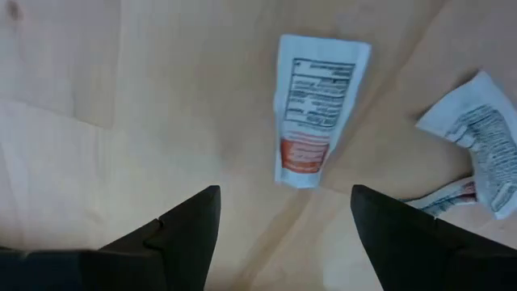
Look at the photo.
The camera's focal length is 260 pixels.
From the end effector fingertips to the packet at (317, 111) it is 1.5 inches.
